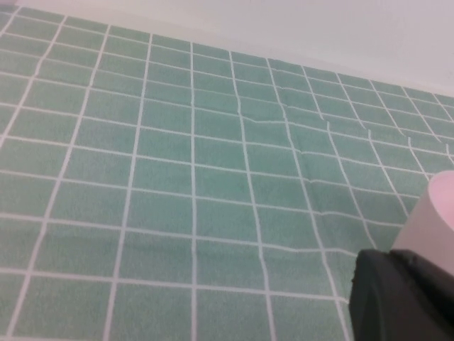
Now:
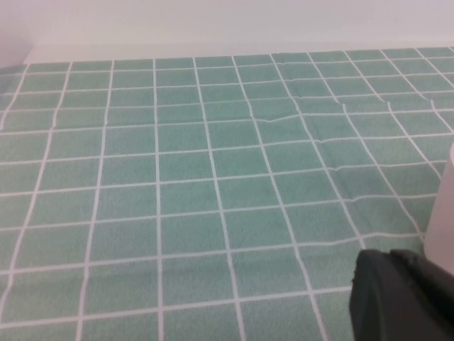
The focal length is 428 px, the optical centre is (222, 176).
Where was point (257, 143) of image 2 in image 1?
[240, 139]
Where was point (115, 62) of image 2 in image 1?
[112, 27]
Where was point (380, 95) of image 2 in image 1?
[363, 122]
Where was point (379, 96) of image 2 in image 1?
[362, 122]
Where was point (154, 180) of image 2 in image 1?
[131, 152]
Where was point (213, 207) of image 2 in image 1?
[186, 191]
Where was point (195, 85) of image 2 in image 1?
[188, 69]
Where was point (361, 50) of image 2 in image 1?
[352, 76]
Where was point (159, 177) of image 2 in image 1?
[136, 150]
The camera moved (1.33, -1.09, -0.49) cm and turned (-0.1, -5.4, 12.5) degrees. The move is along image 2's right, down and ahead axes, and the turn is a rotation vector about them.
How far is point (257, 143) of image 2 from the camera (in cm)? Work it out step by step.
Same point in image 1: (240, 139)
Lens distortion: small
Corrected for the turn = (240, 139) rotated by (0.1, 5.4, -12.5) degrees = (272, 131)
Disparity in x = 272 - 257 = 15 px
Pixels from centre = 272 - 222 = 50 px
Depth = (focal length * move right - pixels from centre * move ahead) / disparity = (428 * 1.33 - 50 * (-0.49)) / 15 = (569.24 - (-24.5)) / 15 = 593.74 / 15 = 39.6 cm
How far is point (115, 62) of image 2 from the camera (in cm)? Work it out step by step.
Same point in image 1: (112, 27)
Lens distortion: small
Corrected for the turn = (112, 27) rotated by (0.1, 5.4, -12.5) degrees = (125, 52)
Disparity in x = 125 - 115 = 10 px
Pixels from centre = 125 - 222 = -97 px
Depth = (focal length * move right - pixels from centre * move ahead) / disparity = (428 * 1.33 - (-97) * (-0.49)) / 10 = (569.24 - 47.53) / 10 = 521.71 / 10 = 52.2 cm
